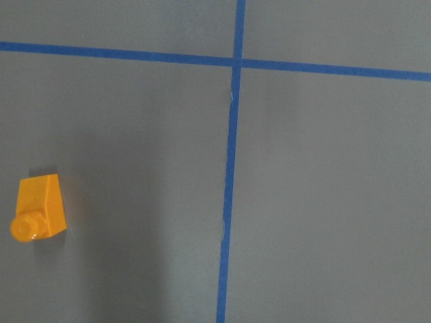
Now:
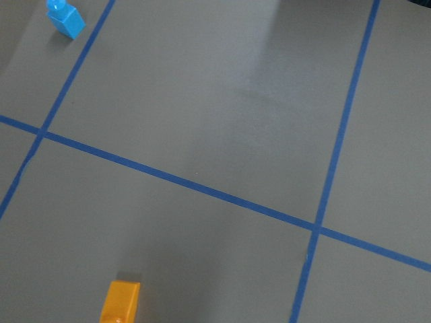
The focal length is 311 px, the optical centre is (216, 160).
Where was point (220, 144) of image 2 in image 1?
out of view
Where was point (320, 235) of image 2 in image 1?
[242, 69]
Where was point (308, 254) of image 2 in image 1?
[233, 93]
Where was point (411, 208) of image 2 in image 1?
[338, 11]
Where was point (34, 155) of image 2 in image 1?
out of view
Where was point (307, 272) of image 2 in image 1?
[236, 112]
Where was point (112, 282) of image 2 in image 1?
[21, 180]
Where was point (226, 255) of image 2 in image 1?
[144, 119]
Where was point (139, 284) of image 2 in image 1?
[55, 175]
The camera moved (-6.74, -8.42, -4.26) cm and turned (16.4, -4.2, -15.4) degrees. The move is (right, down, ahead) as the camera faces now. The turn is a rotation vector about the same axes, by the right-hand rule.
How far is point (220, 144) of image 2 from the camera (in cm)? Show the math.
Same point in image 1: out of view, so can't triangulate
Estimated depth ≈ 44.0 cm
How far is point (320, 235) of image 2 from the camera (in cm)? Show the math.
Same point in image 1: (242, 69)
Lens distortion: small
Without the rotation = (242, 69) rotated by (-16.4, 4.2, 15.4) degrees = (275, 172)
Disparity in y = 172 - 235 = -63 px
Pixels from centre = 172 - 160 = 12 px
Depth = (focal length · move down - pixels from centre · move ahead) / disparity = (311 · (-8.42) - 12 · (-4.26)) / (-63) = (-2618.62 - (-51.12)) / (-63) = -2567.5 / (-63) = 40.8 cm
